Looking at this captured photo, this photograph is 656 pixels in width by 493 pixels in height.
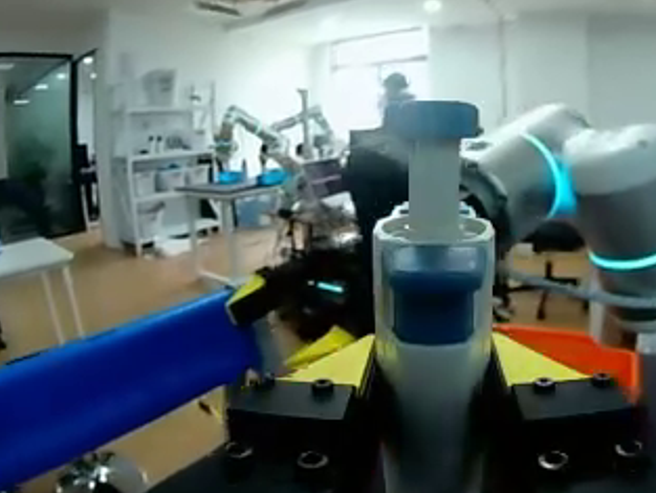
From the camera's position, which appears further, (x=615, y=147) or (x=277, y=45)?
(x=277, y=45)

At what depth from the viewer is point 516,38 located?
4.492 metres

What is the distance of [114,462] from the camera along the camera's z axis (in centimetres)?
142.6

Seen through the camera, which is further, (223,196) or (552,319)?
(223,196)

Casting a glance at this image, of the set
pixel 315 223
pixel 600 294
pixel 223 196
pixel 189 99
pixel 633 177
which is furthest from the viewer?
pixel 189 99

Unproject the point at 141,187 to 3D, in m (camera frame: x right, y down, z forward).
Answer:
(-1.971, -0.528, 4.350)

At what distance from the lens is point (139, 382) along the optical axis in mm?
291

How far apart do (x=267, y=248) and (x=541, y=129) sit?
4.127 m

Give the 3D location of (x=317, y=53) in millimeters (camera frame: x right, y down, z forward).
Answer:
(-230, -2745, 6016)

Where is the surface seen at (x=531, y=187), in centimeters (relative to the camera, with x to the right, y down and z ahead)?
(16.3, -4.5, 33.1)

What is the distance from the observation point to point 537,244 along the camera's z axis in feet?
7.933

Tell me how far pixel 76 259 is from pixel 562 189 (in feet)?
15.627

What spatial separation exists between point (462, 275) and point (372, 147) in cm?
21.7

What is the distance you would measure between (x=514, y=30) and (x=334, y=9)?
217.2 centimetres

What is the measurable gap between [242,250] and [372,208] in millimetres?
4166

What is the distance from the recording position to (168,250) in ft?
14.137

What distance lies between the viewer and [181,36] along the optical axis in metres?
4.604

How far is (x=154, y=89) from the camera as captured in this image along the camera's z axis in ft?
14.176

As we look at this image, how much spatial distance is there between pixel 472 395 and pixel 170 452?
182.4 cm

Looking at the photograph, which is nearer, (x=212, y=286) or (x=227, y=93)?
(x=212, y=286)

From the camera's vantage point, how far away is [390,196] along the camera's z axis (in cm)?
29.1

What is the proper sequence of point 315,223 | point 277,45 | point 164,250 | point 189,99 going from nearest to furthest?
point 315,223, point 164,250, point 189,99, point 277,45

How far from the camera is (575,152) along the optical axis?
319mm
